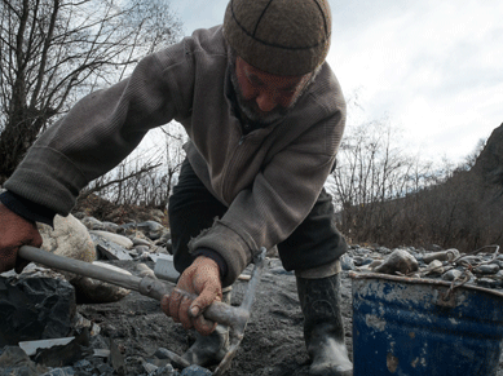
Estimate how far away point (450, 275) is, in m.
3.854
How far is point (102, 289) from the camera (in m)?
2.350
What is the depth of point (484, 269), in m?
5.059
